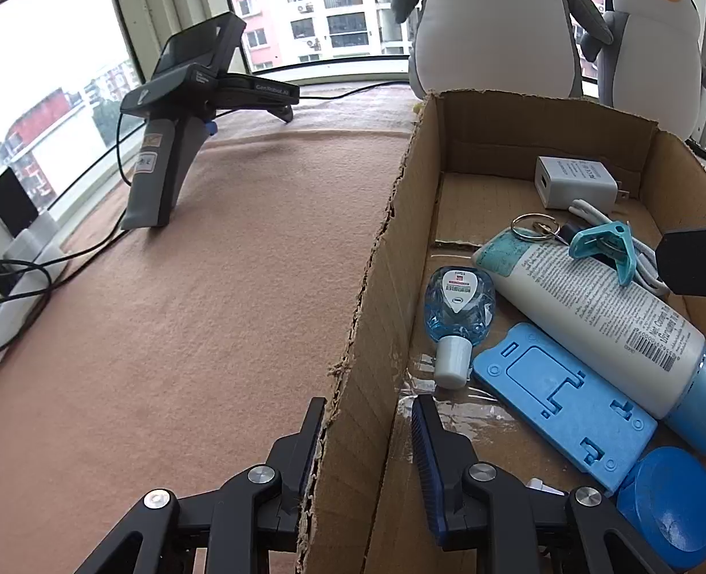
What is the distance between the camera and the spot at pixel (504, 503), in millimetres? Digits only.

60

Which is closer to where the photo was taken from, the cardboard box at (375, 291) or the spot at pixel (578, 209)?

cardboard box at (375, 291)

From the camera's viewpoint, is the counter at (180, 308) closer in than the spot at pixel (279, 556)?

no

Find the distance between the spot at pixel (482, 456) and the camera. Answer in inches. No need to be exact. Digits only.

4

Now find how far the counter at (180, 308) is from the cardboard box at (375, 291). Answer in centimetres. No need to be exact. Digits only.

14

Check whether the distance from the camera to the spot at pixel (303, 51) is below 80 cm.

yes

